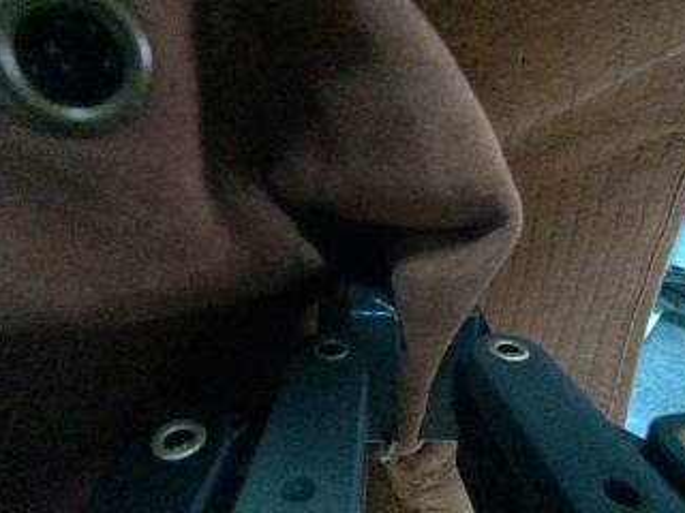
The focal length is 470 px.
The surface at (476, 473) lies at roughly 8 centimetres from the camera.
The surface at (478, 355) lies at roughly 8 centimetres from the camera.
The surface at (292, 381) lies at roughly 7 centimetres from the camera.
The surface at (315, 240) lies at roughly 9 centimetres from the camera.
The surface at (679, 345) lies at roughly 143 centimetres from the camera.
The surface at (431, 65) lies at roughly 7 centimetres from the camera.
